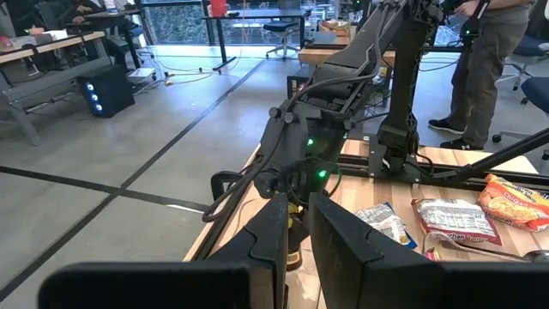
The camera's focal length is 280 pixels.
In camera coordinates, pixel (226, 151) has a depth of 2.5 m.
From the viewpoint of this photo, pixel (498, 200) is 0.6 m away.
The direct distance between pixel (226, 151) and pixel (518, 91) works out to 3.3 m.
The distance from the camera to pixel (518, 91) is 3.1 m.
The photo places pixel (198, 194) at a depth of 2.0 m.
